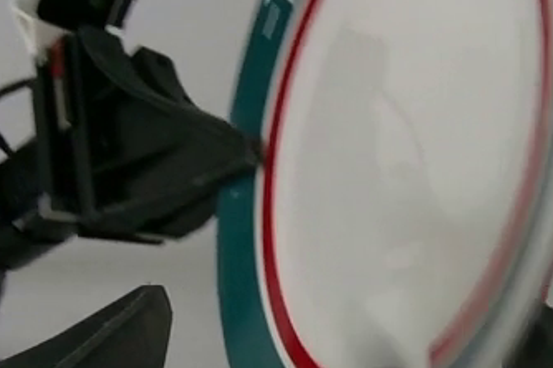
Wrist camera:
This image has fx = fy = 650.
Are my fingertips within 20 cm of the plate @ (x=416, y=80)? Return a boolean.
True
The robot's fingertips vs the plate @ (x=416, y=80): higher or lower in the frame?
Lower
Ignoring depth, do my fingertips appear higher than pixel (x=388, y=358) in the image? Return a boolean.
True
